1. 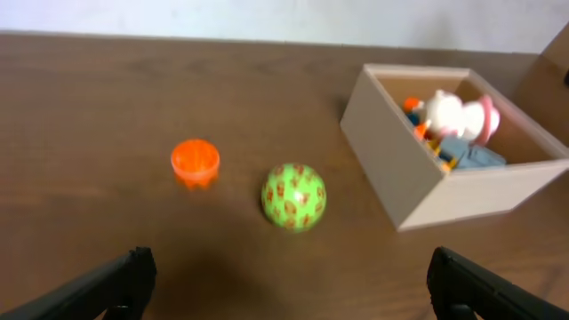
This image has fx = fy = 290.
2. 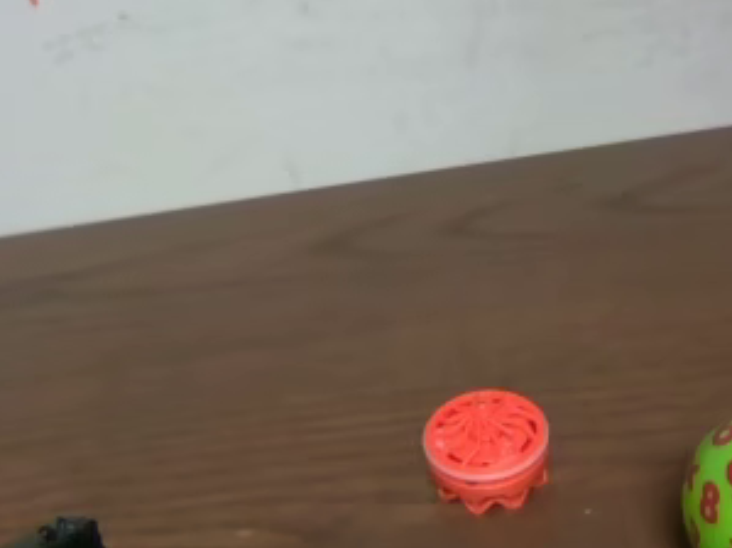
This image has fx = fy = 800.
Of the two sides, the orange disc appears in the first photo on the left.
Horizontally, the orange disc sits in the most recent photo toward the right.
